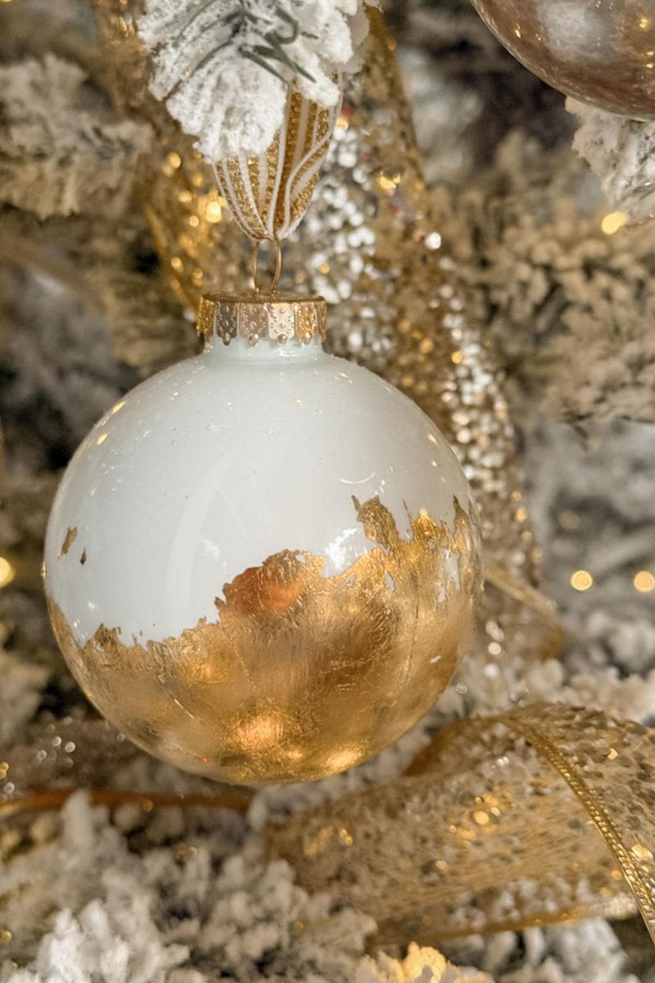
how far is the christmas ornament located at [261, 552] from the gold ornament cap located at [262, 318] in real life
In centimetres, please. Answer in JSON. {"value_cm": 4.5}
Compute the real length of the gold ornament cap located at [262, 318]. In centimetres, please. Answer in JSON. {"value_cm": 2.3}
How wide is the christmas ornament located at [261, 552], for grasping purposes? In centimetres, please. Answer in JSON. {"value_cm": 7.4}
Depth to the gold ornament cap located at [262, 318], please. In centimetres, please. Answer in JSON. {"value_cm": 28.9}
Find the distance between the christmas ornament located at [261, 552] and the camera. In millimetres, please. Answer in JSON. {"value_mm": 269}
